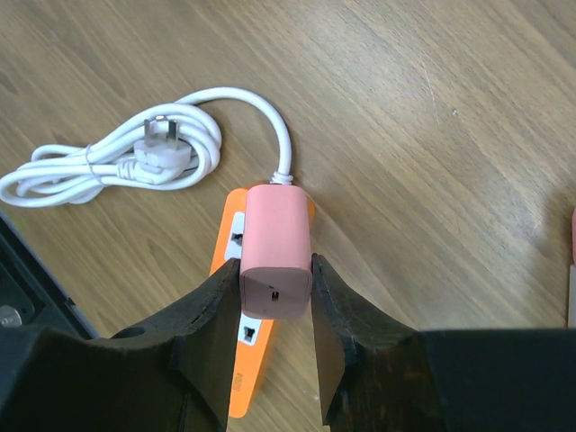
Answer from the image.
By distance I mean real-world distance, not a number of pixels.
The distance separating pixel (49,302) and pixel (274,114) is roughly 28.1 cm.
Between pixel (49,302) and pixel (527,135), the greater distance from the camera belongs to pixel (49,302).
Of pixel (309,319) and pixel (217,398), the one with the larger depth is pixel (309,319).
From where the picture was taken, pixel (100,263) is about 30.0 cm away.
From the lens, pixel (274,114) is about 22.0 cm away.
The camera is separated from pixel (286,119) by 22.5 cm.
